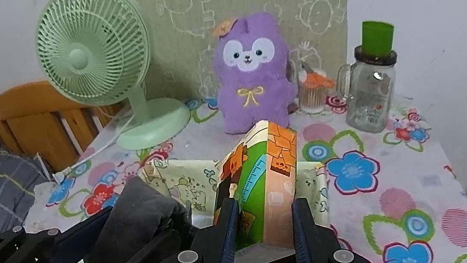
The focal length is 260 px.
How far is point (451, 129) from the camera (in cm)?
57.6
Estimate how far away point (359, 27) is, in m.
0.470
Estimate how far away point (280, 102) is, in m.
0.452
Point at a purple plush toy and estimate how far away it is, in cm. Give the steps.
Location: (251, 77)
Endpoints: (217, 78), (287, 67)
Apparent span = sqrt((287 - 217)^2 + (78 - 67)^2) = 71 px
Actual span ≈ 12.7 cm
Distance from the camera = focal length * actual span / apparent span = 260 * 12.7 / 71 = 46.5 cm
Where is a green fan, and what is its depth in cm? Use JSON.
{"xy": [92, 55], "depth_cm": 31.4}
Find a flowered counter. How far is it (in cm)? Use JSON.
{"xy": [394, 215], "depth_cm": 30.5}
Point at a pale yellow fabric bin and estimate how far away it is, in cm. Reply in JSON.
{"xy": [312, 173], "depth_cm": 26.4}
